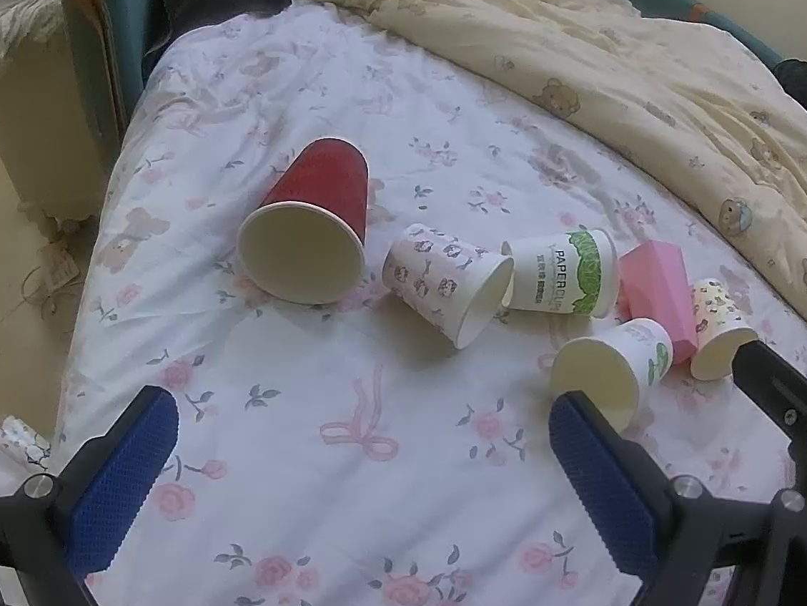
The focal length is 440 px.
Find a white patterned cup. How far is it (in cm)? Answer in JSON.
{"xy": [452, 280], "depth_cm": 26.8}
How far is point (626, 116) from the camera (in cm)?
47.4
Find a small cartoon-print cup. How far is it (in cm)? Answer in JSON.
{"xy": [718, 321], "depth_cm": 27.1}
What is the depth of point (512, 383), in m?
0.29
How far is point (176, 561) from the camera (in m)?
0.17
